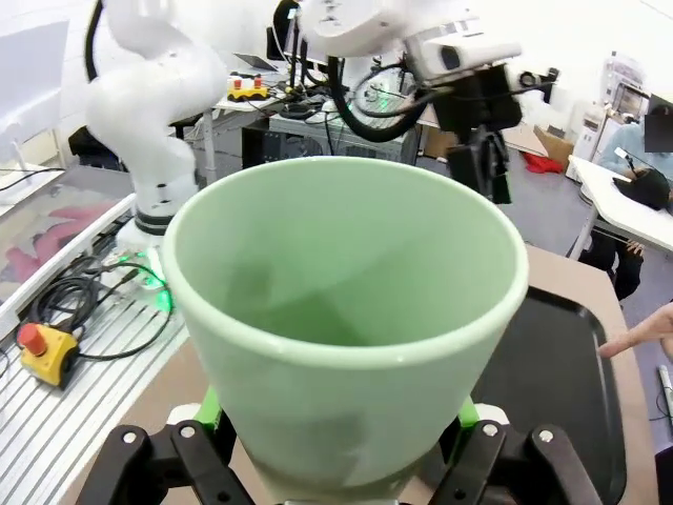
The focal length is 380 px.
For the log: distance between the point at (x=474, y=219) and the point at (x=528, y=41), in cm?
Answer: About 476.2 cm.
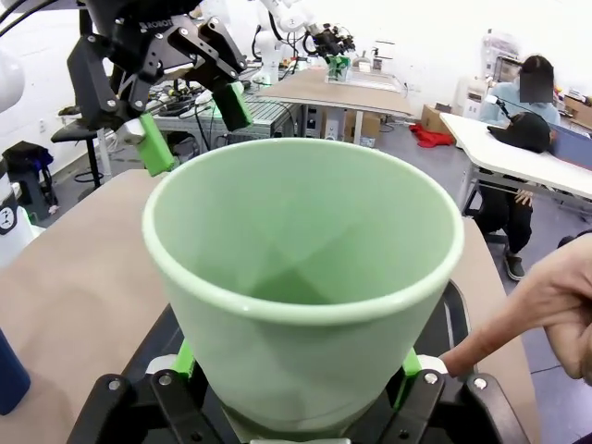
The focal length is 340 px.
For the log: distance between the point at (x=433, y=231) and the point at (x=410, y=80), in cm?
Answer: About 458.0 cm.
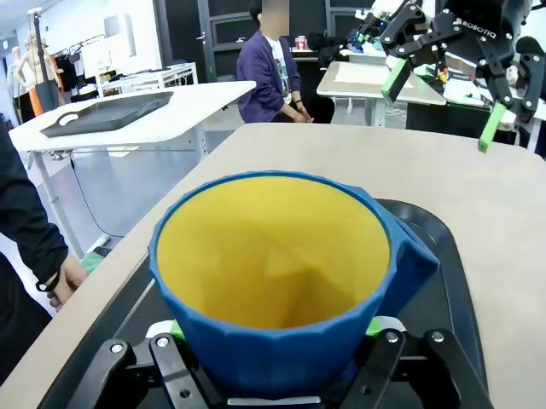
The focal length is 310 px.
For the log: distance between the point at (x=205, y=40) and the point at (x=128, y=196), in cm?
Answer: About 321.7 cm.
